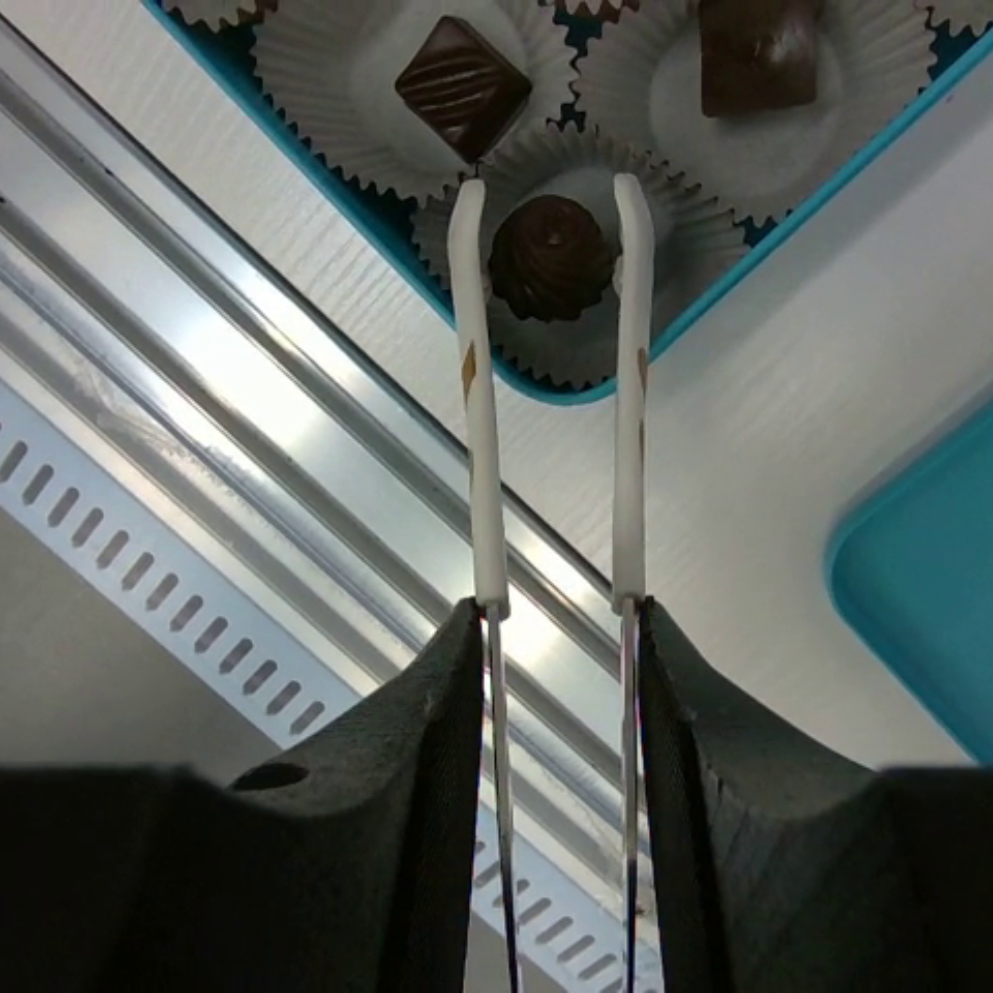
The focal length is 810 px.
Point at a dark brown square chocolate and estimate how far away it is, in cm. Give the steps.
Pixel: (462, 87)
Edge pixels: (420, 47), (505, 129)
Size in pixels = sqrt((505 - 420)^2 + (129 - 47)^2) = 118 px
True size: about 2.9 cm
Depth = focal length * true size / size in pixels = 810 * 2.9 / 118 = 19.9 cm
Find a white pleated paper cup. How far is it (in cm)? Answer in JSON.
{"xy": [762, 164], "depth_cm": 20.1}
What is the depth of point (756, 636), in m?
0.256
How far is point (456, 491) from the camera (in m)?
0.254
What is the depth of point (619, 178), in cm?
17.6
